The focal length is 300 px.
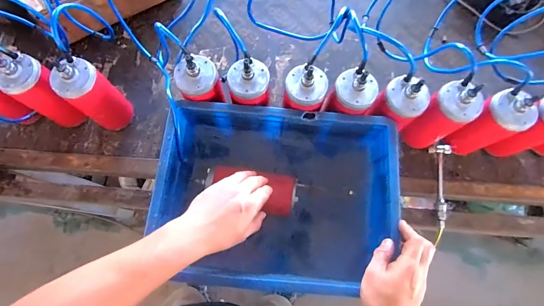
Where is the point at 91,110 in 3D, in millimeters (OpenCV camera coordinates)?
(-334, -78, 552)

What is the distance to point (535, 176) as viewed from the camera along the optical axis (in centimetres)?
65.7

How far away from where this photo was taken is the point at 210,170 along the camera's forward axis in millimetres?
566

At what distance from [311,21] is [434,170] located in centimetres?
44.9

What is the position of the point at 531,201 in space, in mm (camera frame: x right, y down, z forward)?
(543, 102, 631)

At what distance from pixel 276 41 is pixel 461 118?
43.4 centimetres

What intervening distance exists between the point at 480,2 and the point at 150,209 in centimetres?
86.6

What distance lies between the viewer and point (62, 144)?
0.651 meters

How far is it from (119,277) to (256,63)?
378 mm

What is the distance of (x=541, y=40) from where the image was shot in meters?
0.728

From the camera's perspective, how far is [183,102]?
1.721 feet

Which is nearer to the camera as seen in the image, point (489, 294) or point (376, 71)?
point (376, 71)

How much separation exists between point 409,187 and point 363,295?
1.072ft

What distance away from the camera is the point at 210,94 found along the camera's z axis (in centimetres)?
53.1

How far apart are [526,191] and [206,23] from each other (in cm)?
80.4

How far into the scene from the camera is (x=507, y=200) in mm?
628

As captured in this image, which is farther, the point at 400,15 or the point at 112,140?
the point at 400,15

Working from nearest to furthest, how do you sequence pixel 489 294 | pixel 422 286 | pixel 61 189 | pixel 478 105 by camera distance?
pixel 422 286 < pixel 478 105 < pixel 61 189 < pixel 489 294

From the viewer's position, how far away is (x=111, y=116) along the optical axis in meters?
0.593

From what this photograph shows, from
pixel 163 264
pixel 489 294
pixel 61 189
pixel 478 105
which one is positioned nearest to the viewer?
pixel 163 264

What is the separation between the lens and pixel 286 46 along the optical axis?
72.0 centimetres

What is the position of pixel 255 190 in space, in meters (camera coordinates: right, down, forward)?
(-0.025, 0.057, 0.459)

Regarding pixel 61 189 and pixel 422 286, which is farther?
pixel 61 189
